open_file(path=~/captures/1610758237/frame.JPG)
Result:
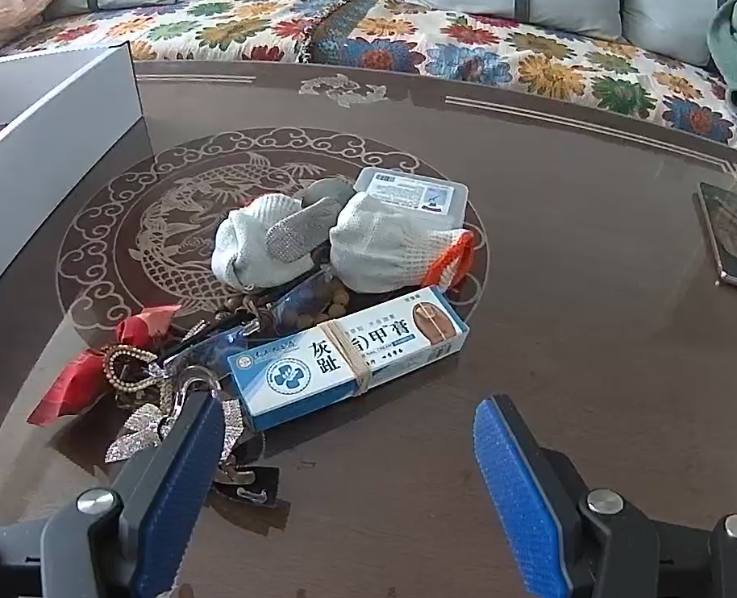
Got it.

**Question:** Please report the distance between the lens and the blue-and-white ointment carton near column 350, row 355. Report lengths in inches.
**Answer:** About 11.3 in

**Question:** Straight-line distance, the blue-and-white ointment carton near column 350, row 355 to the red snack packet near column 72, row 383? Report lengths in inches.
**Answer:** About 6.6 in

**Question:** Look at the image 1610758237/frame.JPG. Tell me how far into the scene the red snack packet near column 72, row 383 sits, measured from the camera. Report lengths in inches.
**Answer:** About 9.9 in

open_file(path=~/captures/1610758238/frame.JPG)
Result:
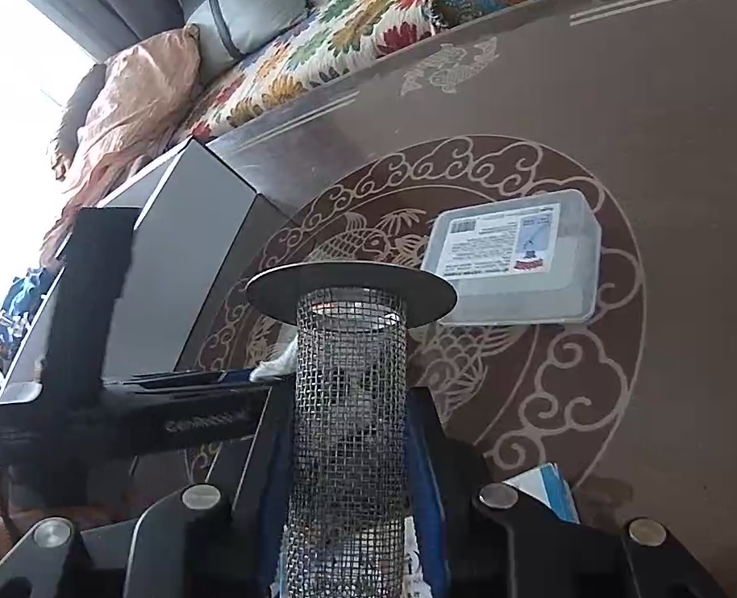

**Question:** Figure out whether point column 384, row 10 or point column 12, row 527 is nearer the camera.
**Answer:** Point column 12, row 527

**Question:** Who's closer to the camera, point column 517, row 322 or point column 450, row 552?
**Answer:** Point column 450, row 552

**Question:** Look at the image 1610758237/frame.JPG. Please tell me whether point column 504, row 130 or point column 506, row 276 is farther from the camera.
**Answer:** Point column 504, row 130

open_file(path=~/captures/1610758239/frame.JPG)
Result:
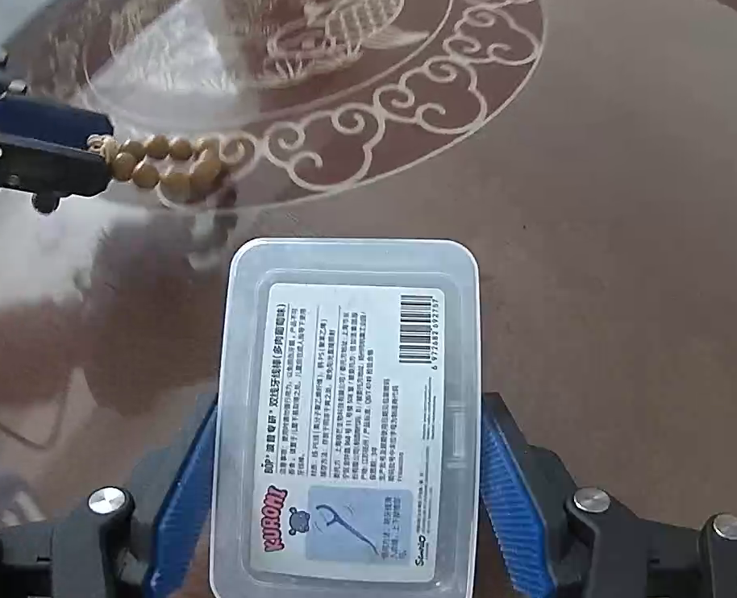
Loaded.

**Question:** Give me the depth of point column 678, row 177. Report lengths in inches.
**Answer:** About 7.4 in

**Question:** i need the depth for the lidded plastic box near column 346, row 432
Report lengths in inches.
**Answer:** About 4.1 in

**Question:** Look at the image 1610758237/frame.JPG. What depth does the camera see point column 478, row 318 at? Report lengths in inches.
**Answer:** About 13.6 in

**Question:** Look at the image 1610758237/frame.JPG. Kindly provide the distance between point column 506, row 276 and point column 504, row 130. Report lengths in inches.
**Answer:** About 9.6 in

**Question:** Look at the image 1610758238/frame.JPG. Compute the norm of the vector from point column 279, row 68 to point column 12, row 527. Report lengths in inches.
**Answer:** About 44.8 in

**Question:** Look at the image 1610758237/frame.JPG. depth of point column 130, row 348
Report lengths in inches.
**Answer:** About 10.9 in

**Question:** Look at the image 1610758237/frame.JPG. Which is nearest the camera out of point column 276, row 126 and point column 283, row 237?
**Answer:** Point column 283, row 237

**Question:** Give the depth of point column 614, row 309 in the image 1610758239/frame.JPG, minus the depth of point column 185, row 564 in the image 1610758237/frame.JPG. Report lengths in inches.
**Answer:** -2.1 in

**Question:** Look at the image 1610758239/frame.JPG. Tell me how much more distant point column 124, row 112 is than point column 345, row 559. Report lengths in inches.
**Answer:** About 5.5 in

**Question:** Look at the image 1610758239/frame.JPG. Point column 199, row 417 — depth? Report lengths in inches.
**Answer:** About 4.1 in

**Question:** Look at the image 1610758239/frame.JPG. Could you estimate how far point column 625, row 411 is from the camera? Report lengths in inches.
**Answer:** About 6.1 in

